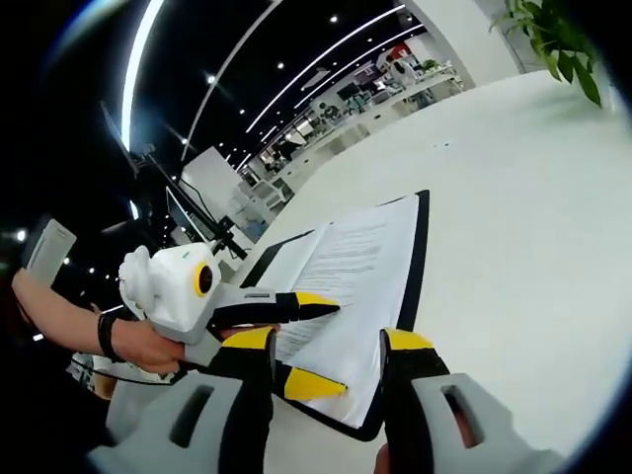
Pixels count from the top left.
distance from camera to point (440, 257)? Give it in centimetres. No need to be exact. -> 19 cm
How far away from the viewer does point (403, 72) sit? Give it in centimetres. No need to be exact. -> 292 cm
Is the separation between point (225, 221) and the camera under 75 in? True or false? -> false
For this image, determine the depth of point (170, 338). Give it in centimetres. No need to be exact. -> 13 cm
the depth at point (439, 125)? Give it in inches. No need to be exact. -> 18 in
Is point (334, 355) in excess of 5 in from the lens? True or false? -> true
